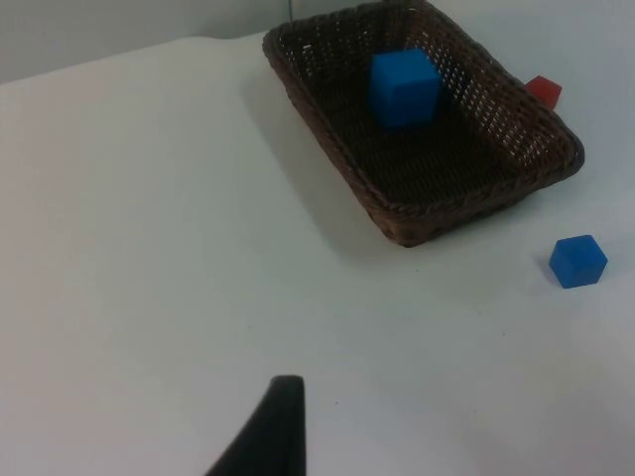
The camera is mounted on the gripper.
Measured from the camera, is the point at column 272, row 45 farther than the point at column 462, row 274? Return a boolean. true
I'd like the distance from the camera to the point at column 533, row 145. Give it in centimetres. Just the number. 53.7
Seen from the camera, which is farther off, the point at column 419, row 260 or the point at column 583, row 103? point at column 583, row 103
Find the depth of the point at column 297, row 119. Give it in centimetres. Just the number. 63.3
What is the true 3D distance from the point at column 533, row 145 to the point at column 419, row 260, in centimetres? Just the number. 14.7
Quick one: depth of the point at column 205, row 169, in centimetres? Just the number. 58.3
